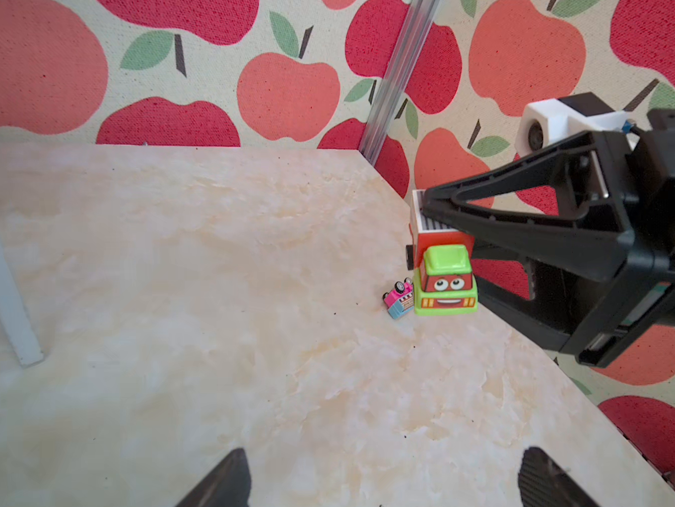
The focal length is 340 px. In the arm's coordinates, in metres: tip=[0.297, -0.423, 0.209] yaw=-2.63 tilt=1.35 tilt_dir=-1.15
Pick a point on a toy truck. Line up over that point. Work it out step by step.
Toy truck: at (439, 254)
Where the gripper would land: below the picture
Error right in the picture ≈ 0.019 m
Error up in the picture ≈ 0.080 m
Picture right, in the arm's axes = (cos(yaw), sin(yaw)) = (cos(-2.63), sin(-2.63)) = (-0.872, -0.490)
Picture up, in the arm's axes = (-sin(yaw), cos(yaw)) = (0.490, -0.872)
Move = error right × picture right + error up × picture up = 0.019 × (-0.872, -0.490) + 0.080 × (0.490, -0.872) = (0.023, -0.079) m
New position = tip + move = (0.297, -0.423) + (0.023, -0.079) = (0.320, -0.502) m
Length of the move = √(0.023² + (-0.079)²) = 0.082 m
Already lined up (within 0.02 m)? 0.082 ≥ 0.02, so no
